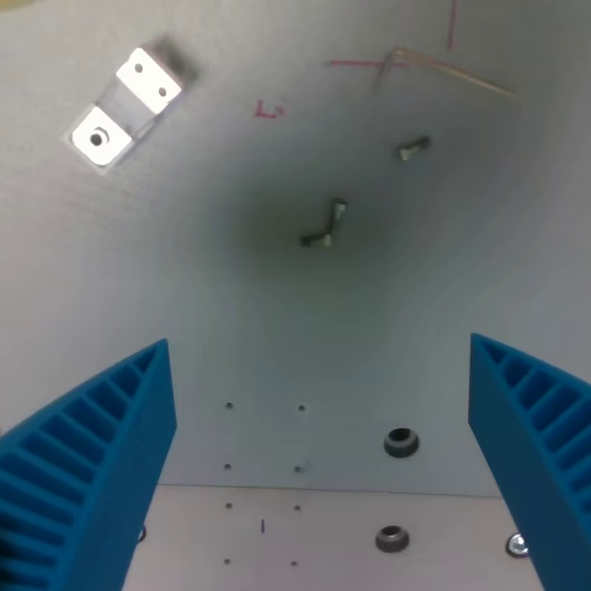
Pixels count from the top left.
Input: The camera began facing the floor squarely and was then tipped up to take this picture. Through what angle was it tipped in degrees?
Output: 22°
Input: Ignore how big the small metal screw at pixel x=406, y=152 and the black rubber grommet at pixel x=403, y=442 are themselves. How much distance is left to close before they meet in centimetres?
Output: 13.8 cm
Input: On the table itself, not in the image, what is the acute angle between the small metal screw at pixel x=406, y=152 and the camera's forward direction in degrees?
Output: 64°
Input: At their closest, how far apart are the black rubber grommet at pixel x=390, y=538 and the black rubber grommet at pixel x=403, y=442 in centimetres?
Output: 4.3 cm
